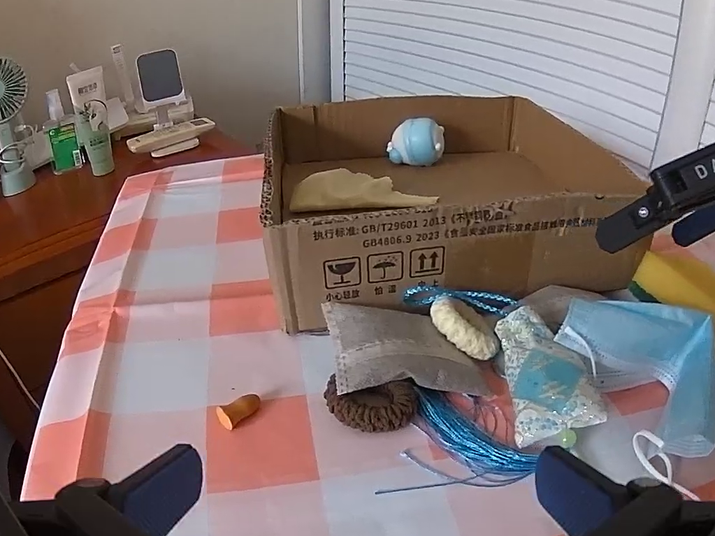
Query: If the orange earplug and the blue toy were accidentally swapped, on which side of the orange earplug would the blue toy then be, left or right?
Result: Left.
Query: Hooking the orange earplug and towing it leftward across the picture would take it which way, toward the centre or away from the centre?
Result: Away from the centre.
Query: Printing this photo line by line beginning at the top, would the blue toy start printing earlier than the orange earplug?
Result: Yes.
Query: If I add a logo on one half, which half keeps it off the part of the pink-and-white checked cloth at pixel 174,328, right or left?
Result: Right.
